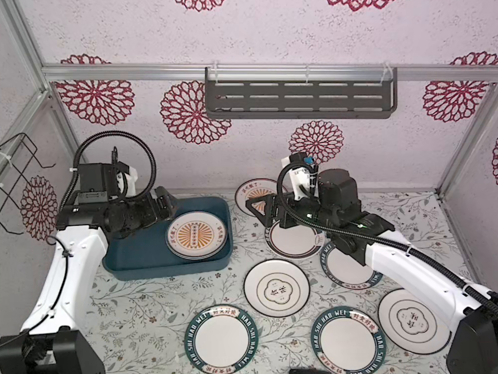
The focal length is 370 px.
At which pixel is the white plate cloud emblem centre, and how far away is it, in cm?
(274, 288), 100.4 cm
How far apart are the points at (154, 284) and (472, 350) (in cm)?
78.2
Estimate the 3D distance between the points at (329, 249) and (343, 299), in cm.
15.9
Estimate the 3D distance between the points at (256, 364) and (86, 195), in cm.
53.8
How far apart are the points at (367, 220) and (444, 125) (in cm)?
66.8
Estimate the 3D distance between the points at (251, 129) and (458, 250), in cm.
71.6
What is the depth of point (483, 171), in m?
1.094
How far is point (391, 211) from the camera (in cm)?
120.2
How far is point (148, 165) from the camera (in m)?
0.692
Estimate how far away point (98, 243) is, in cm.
55.6
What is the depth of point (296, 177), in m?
0.735
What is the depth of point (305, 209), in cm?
71.4
